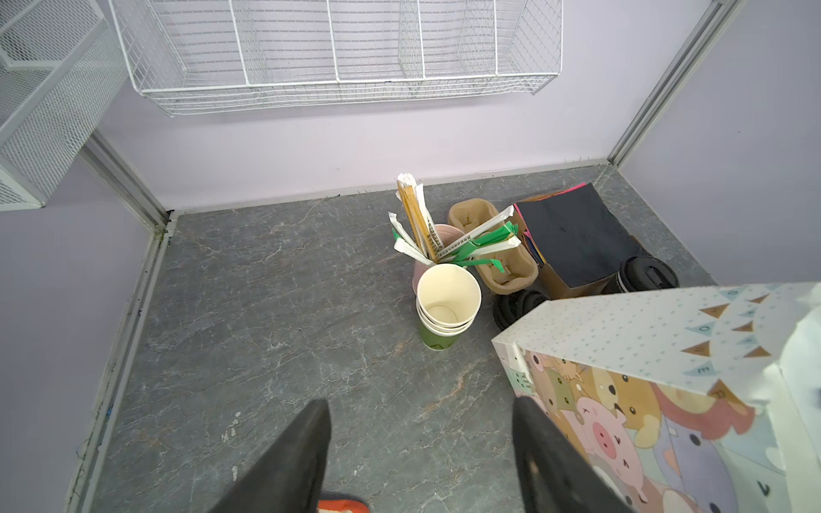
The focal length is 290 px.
Project the fingertip-to-pink cup seen at (x=449, y=232) vector onto the approach axis: how long is it? No need to be exact. Say it as you would aloud.

forty centimetres

The pink cup seen at (x=449, y=232) is to the right of the end effector, true? Return a boolean.

true

